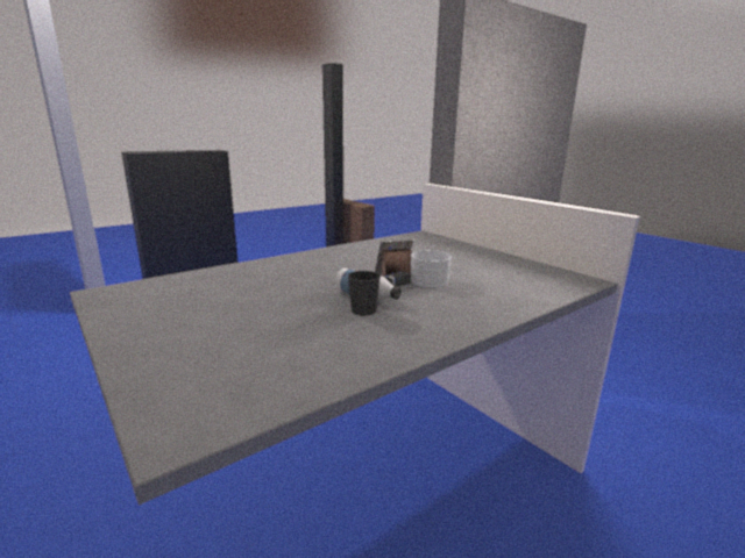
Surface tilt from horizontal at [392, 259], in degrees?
90
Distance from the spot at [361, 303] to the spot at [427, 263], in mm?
250
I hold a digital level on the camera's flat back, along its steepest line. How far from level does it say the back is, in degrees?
71
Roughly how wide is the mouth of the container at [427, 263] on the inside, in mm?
102
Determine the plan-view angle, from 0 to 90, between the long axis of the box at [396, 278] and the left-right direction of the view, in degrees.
37
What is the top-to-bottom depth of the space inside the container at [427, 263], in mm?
71
